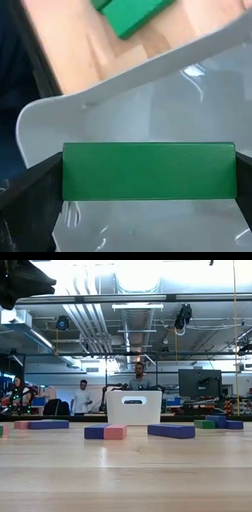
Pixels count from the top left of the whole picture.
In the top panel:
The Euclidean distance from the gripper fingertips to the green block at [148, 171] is 0.4 inches.
